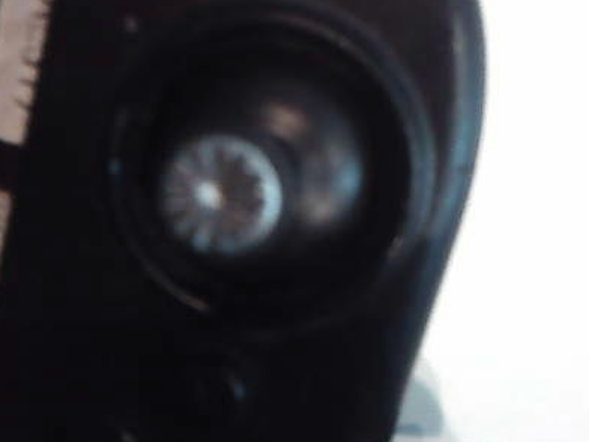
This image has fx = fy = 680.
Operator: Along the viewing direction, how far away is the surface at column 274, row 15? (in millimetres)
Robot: The estimated depth of the surface at column 274, row 15 from the camera is 62 mm.
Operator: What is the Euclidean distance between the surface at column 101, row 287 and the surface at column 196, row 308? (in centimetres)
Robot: Going straight from the surface at column 101, row 287 to the surface at column 196, row 308 covers 1 cm.
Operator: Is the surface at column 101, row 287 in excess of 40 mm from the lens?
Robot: yes
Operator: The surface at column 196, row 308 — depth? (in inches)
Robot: The surface at column 196, row 308 is at a depth of 3 in.
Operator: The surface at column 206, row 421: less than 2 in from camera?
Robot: no
